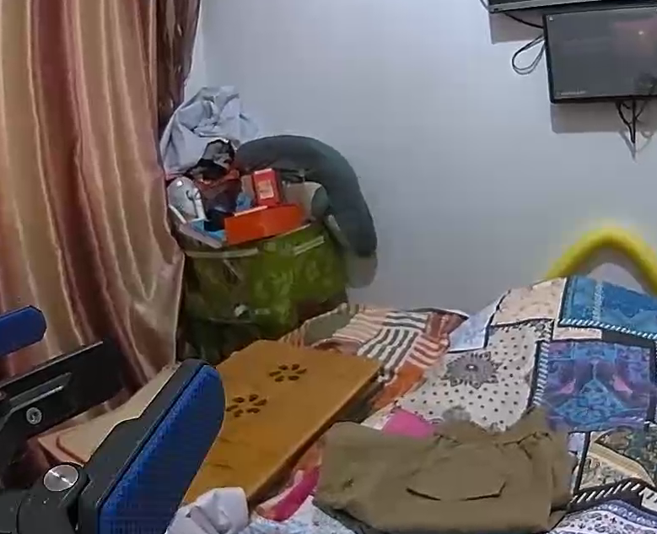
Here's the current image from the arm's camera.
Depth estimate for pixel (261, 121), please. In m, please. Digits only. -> 2.12
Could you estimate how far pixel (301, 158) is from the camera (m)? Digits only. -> 1.82
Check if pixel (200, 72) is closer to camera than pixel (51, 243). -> No.
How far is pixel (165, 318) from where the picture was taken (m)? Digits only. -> 1.81
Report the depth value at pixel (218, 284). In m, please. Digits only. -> 1.85
